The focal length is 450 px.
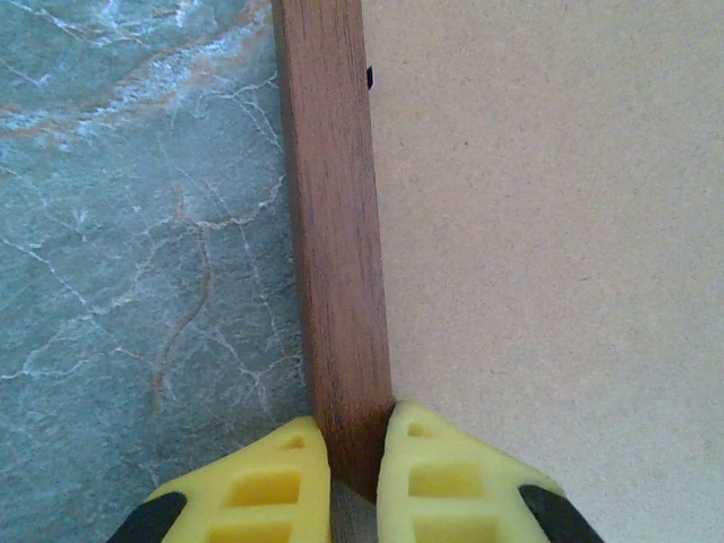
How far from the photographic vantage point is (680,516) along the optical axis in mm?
126

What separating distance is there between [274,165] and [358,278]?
0.030 m

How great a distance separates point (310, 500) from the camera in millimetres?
60

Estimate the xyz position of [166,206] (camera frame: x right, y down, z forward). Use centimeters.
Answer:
(-3.8, -1.3, 8.9)

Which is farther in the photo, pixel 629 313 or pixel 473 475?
pixel 629 313

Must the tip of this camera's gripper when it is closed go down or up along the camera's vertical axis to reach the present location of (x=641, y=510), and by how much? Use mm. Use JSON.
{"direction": "down", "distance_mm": 32}

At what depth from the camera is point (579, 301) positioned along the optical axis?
0.114m

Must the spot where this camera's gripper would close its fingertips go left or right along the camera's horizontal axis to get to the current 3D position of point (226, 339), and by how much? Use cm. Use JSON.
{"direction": "left", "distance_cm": 2.8}

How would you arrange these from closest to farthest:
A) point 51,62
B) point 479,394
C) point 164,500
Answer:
point 164,500
point 51,62
point 479,394

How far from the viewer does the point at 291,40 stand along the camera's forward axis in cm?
8.4

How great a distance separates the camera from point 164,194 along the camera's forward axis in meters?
0.089

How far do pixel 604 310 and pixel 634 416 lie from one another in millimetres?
32

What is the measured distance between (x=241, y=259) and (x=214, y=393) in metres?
0.029

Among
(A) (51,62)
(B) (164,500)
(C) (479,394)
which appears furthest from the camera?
(C) (479,394)

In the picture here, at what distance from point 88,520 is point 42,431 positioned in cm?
2.0

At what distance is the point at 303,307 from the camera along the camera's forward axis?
0.087 m

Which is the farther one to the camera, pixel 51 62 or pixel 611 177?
pixel 611 177

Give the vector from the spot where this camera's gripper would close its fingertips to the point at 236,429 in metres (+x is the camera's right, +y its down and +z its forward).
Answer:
(-0.027, -0.001, 0.001)

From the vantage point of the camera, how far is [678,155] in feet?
0.397

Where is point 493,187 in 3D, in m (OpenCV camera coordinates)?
(0.033, -0.021, 0.107)

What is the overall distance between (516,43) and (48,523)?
5.73 inches

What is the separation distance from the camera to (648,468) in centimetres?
12.3

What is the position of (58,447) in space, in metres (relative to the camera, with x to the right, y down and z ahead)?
(-0.058, 0.034, 0.086)

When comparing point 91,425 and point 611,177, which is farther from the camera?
point 611,177

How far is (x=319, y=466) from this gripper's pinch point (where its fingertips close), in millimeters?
26

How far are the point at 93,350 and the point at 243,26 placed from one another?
72 millimetres

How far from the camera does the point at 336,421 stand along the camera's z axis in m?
0.087
